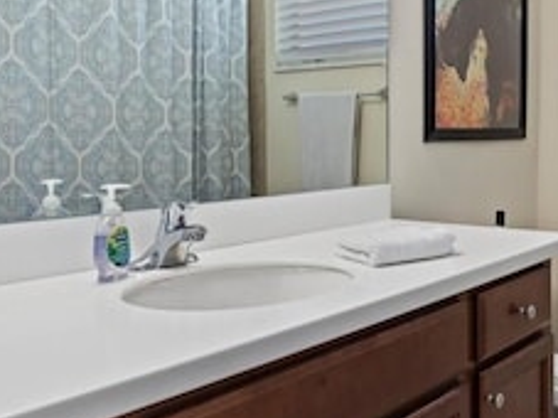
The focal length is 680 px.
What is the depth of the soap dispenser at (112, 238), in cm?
117.0
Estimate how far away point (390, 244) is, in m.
1.32
